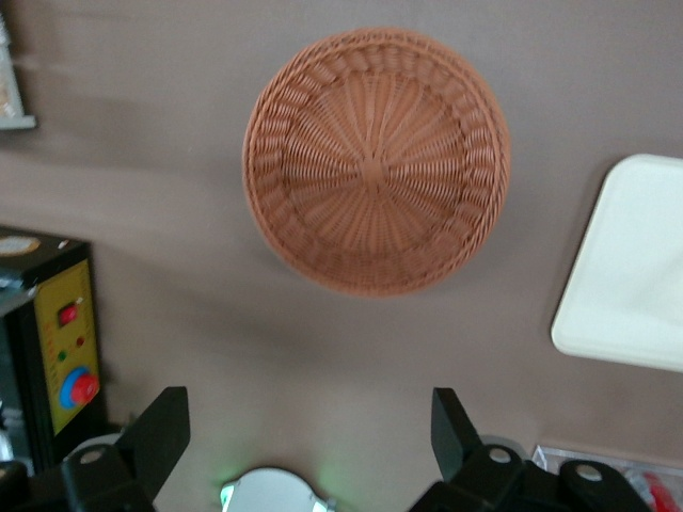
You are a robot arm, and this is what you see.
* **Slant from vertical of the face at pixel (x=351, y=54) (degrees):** 25
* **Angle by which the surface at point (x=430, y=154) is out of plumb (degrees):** 88
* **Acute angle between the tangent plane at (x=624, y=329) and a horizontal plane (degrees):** 1
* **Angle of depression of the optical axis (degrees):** 69
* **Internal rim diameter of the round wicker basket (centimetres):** 27.4
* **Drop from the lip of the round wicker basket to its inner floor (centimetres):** 4.7
